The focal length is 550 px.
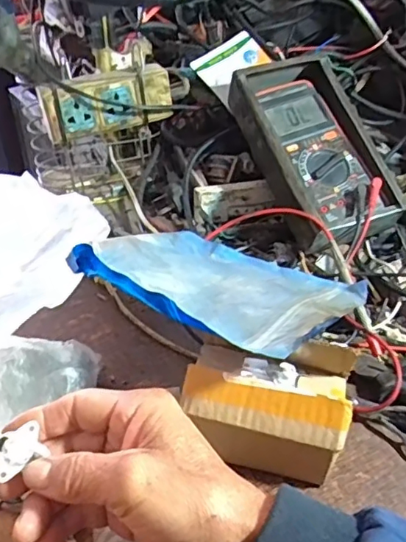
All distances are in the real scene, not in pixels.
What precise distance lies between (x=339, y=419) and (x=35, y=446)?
0.182 m

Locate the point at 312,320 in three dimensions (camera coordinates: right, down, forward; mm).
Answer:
(73, 33, 362)

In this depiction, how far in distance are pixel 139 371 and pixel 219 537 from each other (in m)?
0.209

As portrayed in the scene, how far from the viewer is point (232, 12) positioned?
2.479ft

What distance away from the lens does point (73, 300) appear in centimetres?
52.3

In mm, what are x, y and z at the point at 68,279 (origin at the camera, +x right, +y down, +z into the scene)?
(-110, 7, 453)

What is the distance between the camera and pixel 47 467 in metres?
0.289

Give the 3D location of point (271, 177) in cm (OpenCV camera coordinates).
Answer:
(7.2, -9.8, 58.6)

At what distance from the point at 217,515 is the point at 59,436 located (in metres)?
0.108

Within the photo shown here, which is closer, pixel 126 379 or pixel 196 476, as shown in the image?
pixel 196 476

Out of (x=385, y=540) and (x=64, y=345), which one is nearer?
(x=385, y=540)

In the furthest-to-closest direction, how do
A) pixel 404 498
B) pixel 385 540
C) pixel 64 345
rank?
pixel 64 345
pixel 404 498
pixel 385 540

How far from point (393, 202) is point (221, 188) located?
184mm

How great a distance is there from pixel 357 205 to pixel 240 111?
0.171m

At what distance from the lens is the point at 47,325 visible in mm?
493

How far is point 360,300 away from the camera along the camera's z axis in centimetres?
42.8

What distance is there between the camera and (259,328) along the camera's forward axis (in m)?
0.368

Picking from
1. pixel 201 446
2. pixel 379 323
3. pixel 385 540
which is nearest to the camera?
pixel 385 540

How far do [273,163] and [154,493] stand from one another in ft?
1.262

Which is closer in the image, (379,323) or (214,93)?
(379,323)

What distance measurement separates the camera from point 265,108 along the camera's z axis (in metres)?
0.598

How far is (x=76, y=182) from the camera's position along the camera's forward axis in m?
0.663

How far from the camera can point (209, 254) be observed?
50.5cm
